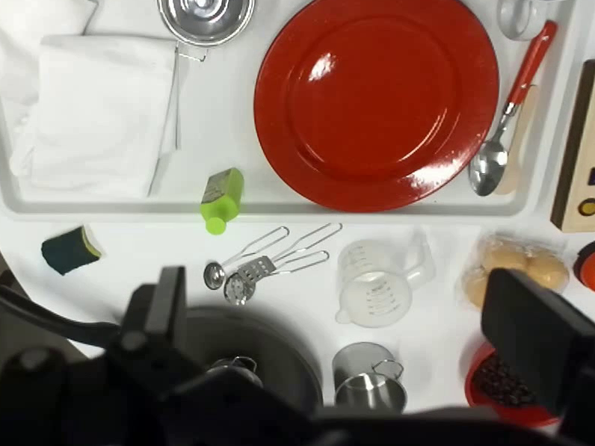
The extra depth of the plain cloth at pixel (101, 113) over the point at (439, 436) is 487 mm.
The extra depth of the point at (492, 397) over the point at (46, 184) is 157 mm.
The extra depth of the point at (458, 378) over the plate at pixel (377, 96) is 210 mm.
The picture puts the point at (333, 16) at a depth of 562 mm.
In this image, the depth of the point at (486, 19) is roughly 581 mm.
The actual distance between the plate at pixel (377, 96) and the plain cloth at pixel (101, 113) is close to 303 mm.
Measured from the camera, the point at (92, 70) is 558 mm away.
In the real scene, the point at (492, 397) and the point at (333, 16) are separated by 549 mm, point to point.
